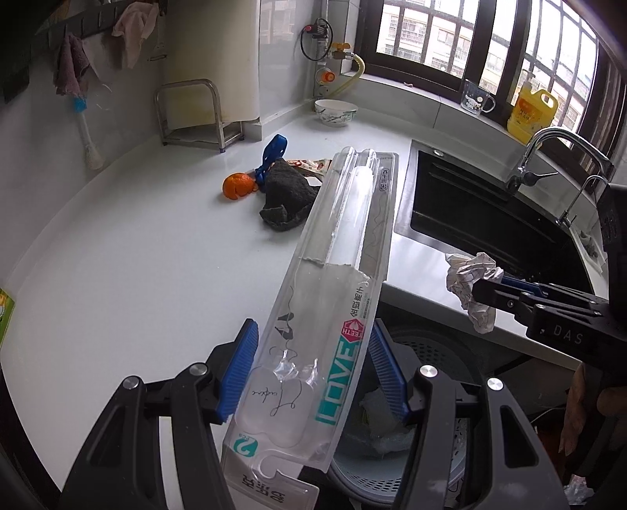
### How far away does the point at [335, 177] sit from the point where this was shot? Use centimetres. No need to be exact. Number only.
15

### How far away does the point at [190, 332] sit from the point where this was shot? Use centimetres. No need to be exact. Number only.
21

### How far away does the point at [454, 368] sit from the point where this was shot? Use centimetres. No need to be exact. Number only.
31

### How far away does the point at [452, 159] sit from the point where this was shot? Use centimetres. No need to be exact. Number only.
55

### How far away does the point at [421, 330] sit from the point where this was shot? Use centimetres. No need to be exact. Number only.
30

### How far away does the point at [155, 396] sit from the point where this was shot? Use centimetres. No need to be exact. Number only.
6

